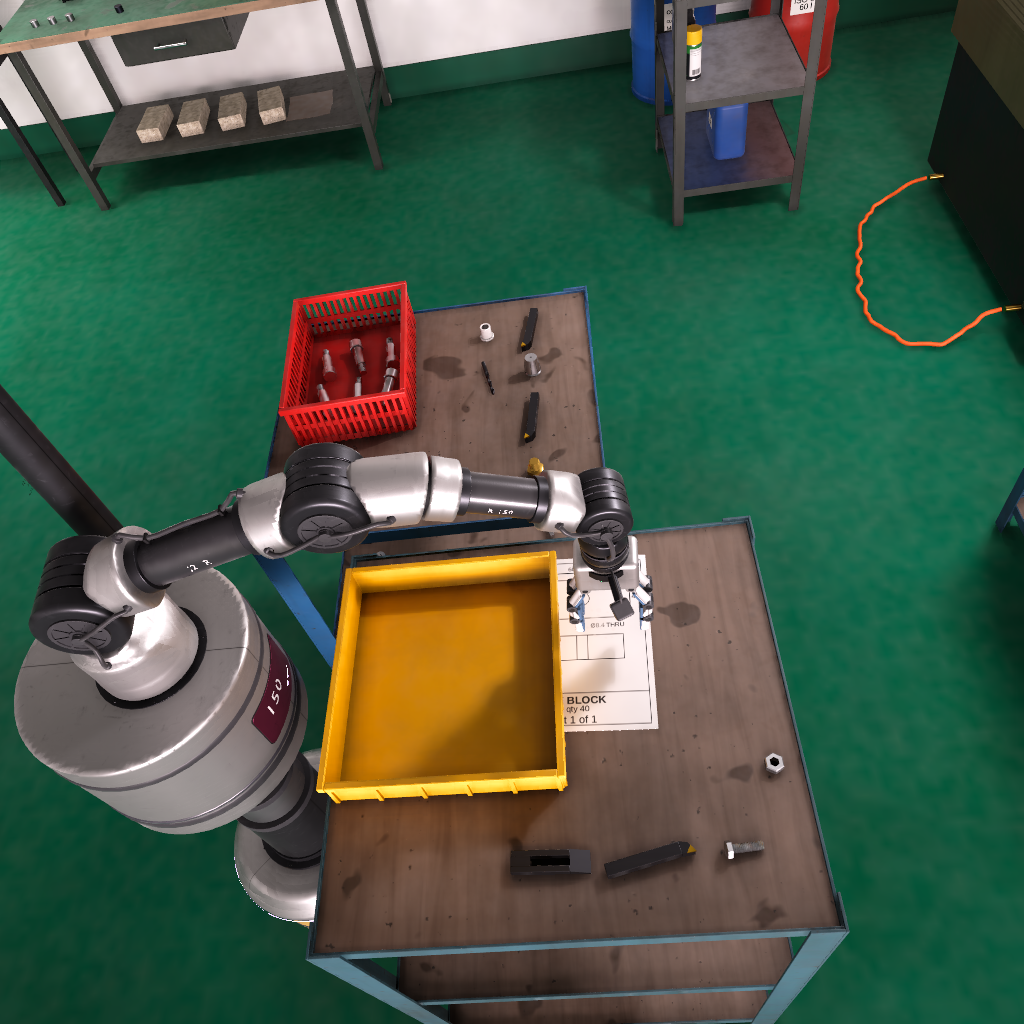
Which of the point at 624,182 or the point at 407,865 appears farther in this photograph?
the point at 624,182

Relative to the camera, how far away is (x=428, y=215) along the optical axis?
3.781 metres

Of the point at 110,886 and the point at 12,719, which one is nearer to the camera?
the point at 110,886

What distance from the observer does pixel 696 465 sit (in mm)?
2715

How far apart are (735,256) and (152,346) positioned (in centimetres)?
238.6

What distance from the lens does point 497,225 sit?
3.659m

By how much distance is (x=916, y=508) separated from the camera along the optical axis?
250.0 cm

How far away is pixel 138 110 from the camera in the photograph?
4382mm

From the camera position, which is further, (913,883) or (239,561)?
(239,561)

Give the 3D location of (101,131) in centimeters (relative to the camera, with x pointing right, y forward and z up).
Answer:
(-222.4, 458.8, 206.2)

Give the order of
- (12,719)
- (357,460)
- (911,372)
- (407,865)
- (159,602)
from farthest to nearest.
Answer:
(911,372)
(12,719)
(407,865)
(159,602)
(357,460)

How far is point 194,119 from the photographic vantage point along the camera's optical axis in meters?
4.091

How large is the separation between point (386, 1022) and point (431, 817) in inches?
40.86

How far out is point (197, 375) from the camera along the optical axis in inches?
131.65

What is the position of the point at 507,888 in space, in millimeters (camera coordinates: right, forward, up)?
(-6, 1098, -488)

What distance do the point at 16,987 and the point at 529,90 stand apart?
13.824 ft

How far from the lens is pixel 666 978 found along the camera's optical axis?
54.61 inches

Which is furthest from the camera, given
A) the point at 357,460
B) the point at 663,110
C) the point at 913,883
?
the point at 663,110

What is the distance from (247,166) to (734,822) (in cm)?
415.9

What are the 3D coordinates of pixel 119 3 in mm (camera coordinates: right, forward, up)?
(-1681, 3626, 2177)

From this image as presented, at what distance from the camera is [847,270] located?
10.385 feet

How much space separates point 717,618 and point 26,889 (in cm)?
199.1

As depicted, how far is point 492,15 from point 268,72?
3.903ft
